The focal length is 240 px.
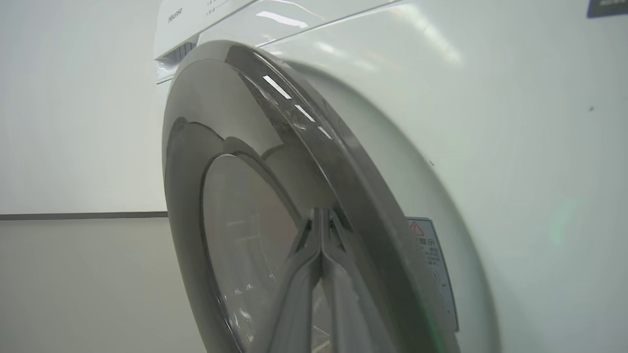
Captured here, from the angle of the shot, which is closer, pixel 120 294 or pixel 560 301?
pixel 560 301

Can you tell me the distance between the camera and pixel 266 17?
205 mm

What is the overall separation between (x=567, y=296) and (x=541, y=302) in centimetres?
1.0

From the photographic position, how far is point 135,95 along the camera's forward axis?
47.28 inches

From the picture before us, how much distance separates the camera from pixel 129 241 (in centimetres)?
117.9

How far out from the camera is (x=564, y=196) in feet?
0.30

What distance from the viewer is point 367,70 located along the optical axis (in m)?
0.15

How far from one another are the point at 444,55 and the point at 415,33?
0.84 inches

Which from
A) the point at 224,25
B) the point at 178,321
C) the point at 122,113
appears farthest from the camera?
the point at 122,113

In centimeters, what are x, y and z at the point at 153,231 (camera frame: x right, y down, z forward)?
(-87.0, 30.5, 129.7)

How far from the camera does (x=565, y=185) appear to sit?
3.60 inches

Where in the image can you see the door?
(206,122)

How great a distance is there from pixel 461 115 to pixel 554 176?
0.147 ft

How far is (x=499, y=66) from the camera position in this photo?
10.2cm

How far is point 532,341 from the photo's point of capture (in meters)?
0.11

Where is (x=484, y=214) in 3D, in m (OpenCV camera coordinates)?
(0.084, 0.019, 0.113)

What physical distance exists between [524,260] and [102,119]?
164.4 centimetres

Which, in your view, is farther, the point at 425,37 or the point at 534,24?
the point at 425,37
